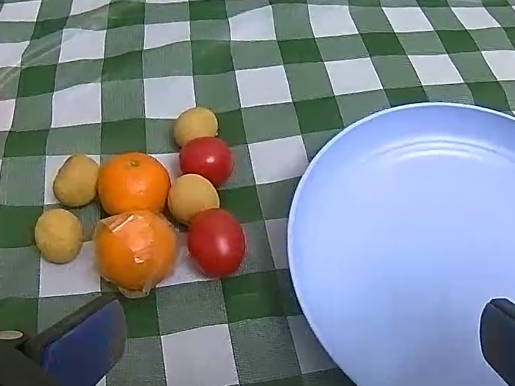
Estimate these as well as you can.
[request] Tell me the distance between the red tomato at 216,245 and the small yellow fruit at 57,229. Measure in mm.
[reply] 81
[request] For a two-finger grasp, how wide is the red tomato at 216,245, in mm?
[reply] 27
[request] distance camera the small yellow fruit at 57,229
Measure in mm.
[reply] 249
